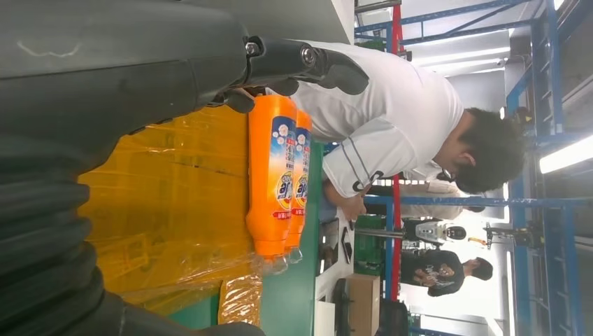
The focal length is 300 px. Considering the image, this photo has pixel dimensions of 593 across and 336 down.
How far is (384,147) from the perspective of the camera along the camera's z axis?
0.74 meters

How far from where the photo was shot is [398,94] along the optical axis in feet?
2.44

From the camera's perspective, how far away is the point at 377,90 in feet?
2.43
